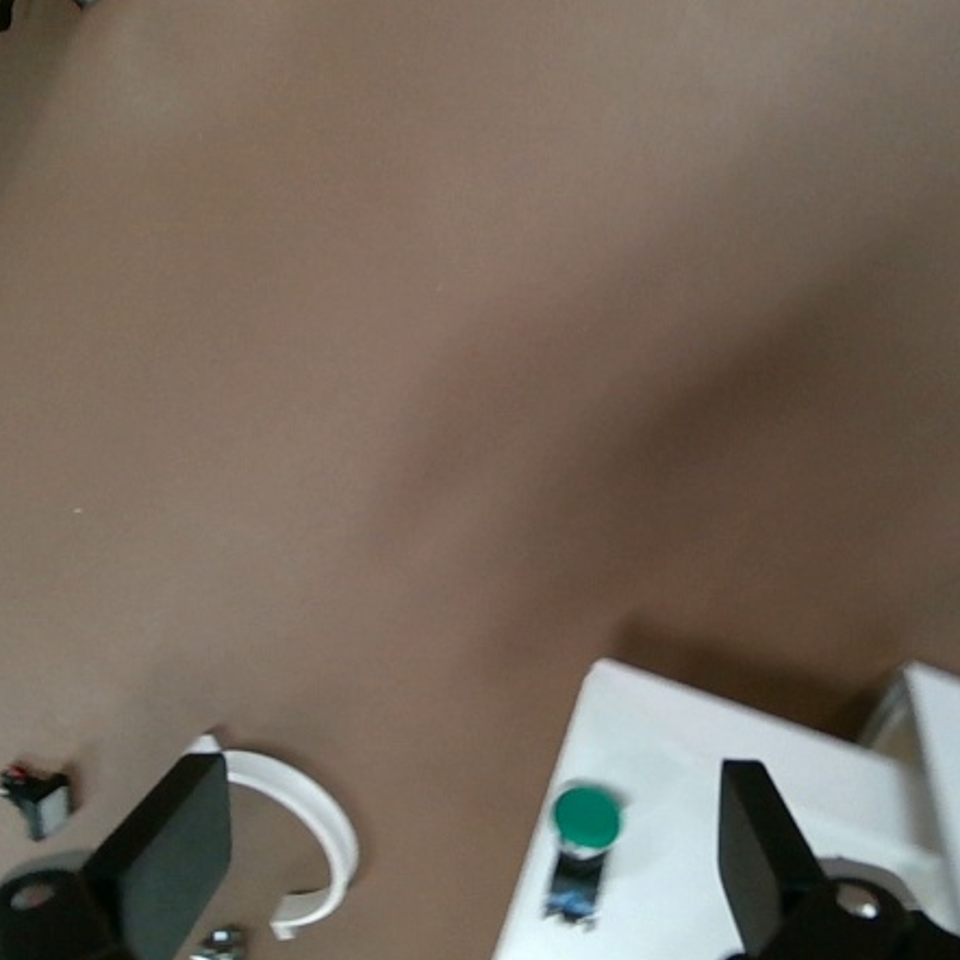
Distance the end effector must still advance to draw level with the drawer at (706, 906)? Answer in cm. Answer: The fingertips would draw level with the drawer at (706, 906) after a forward move of 33.9 cm.
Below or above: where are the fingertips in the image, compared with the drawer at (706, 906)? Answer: In the image, the fingertips are above the drawer at (706, 906).
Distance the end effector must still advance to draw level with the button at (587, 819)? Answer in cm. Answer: The fingertips would draw level with the button at (587, 819) after a forward move of 27.6 cm.
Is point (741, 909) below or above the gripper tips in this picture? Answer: Point (741, 909) appears below the gripper tips in the picture.
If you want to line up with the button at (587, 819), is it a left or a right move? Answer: With the gripper as reference, the button at (587, 819) sits to the right.
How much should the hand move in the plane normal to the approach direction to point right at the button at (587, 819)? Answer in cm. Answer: The sideways and vertical offset from the gripper's axis to the button at (587, 819) is 4.1 cm right and 16.1 cm down.
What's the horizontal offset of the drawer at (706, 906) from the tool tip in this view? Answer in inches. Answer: Centering the tool tip on the drawer at (706, 906) calls for a sideways translation of 4.8 in right.
